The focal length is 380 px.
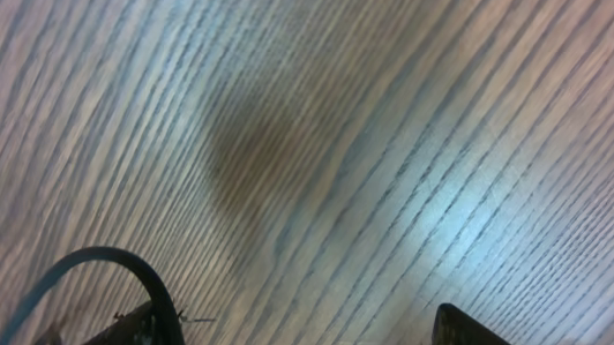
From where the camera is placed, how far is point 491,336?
0.074m

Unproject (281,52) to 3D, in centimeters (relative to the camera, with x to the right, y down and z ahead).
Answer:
(-1.0, -4.9, 15.4)

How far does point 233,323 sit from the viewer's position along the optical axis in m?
0.186

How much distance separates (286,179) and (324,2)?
7.4 cm

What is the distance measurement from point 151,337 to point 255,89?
0.106 meters

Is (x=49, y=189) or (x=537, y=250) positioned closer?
(x=49, y=189)

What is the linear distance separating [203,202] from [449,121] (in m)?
0.115

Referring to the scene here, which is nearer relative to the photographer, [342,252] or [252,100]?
[252,100]

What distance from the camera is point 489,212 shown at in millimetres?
177

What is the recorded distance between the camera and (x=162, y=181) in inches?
6.51

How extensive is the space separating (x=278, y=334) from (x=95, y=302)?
9.1cm

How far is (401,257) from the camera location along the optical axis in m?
0.181

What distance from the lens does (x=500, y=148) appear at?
169mm

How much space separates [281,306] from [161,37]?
0.133 m

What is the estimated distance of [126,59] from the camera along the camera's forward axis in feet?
0.497

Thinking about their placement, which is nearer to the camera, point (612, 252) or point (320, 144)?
point (320, 144)

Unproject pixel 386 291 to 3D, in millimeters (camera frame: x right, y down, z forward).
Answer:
(40, 60, 186)

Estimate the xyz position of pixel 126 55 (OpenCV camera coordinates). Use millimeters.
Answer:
(-72, -47, 151)

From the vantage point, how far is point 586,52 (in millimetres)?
160

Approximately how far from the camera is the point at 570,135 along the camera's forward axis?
16.9 centimetres

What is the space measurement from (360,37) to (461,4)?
43 millimetres
